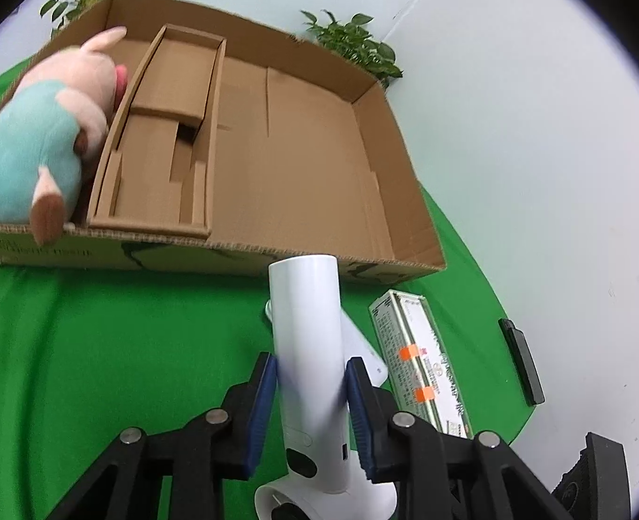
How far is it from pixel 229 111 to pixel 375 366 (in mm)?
309

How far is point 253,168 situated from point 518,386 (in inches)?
21.59

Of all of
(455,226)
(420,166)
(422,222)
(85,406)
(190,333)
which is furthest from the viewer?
(420,166)

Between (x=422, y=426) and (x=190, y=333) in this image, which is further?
(x=190, y=333)

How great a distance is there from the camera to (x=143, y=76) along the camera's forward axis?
19.2cm

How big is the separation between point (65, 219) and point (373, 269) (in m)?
0.250

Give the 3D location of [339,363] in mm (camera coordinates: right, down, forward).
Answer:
(8, 41, 111)

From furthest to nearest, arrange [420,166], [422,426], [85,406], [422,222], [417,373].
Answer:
[420,166]
[422,222]
[417,373]
[85,406]
[422,426]

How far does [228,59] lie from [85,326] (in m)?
0.381

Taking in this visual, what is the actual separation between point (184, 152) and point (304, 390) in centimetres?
22.9

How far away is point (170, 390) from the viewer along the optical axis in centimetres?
15.3

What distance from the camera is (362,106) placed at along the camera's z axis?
0.439m

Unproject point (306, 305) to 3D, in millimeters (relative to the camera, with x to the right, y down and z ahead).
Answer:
(-5, 18, 111)

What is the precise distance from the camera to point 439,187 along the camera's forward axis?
77.5cm

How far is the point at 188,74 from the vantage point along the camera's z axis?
0.726 feet

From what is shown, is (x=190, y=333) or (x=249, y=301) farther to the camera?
(x=249, y=301)

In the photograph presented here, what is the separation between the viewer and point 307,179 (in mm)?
322

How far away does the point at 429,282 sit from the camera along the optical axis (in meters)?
0.412

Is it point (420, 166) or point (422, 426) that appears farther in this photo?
point (420, 166)

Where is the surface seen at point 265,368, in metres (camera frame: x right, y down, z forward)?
(-0.021, 0.041, 0.104)

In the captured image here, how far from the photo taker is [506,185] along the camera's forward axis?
0.595 metres

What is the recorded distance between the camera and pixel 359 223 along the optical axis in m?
0.346

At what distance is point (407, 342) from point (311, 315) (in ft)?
0.544
